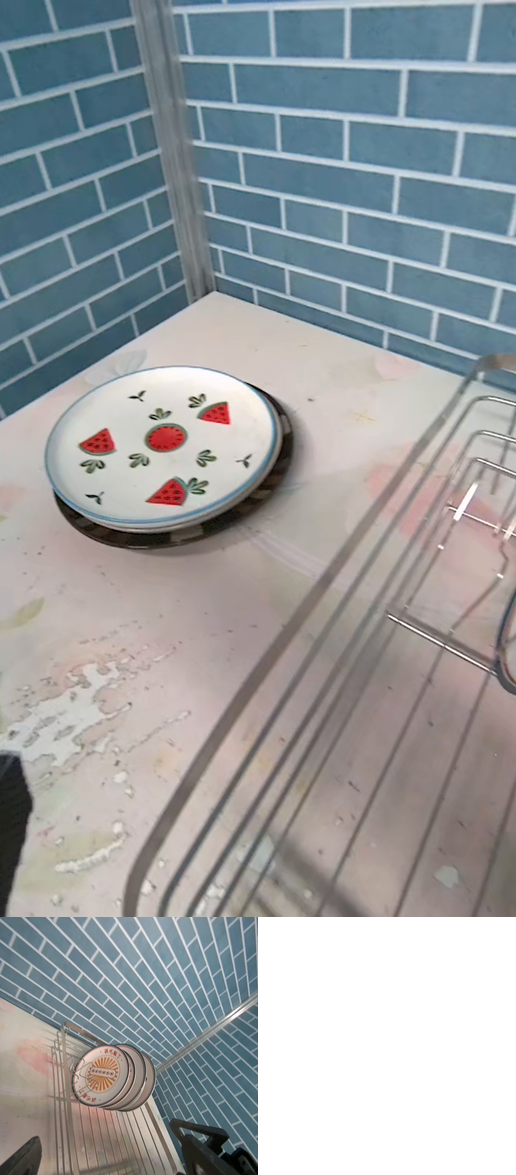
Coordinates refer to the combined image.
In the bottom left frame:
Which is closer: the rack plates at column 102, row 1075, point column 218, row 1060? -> The rack plates at column 102, row 1075
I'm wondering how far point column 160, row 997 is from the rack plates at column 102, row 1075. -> About 16.3 in
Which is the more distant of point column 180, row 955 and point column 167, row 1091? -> Point column 167, row 1091
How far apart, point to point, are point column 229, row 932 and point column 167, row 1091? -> About 28.0 in
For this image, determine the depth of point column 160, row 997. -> About 25.5 in
